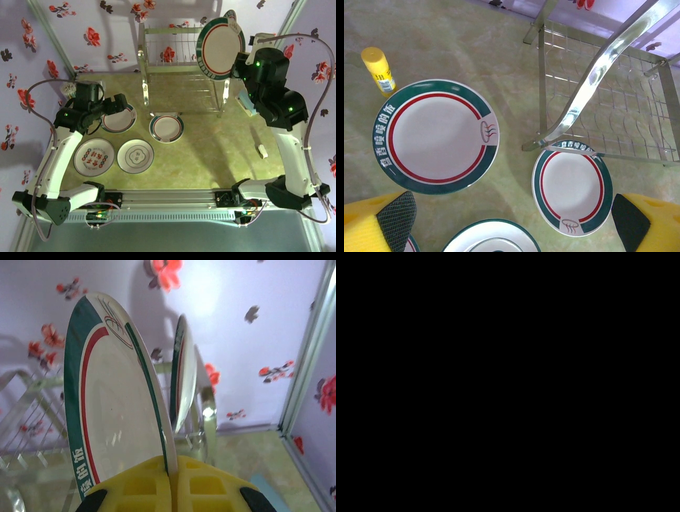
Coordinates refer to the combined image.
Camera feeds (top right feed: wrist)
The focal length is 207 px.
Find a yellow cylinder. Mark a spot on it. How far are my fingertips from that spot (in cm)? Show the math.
Where the fingertips would meet: at (514, 190), depth ≈ 9.5 cm
Yellow cylinder: at (379, 70), depth ≈ 28.1 cm
Ahead = object depth − fingertip depth = 28.1 − 9.5 = 18.6 cm
Right of the fingertips ≈ -18.4 cm
Down from the fingertips ≈ -10.6 cm
Total distance = √(ahead² + right² + down²) = √(18.6² + (-18.4)² + (-10.6)²) = 28.2 cm
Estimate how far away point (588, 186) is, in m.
0.422
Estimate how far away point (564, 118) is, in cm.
27.4
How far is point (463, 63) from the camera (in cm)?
42.4
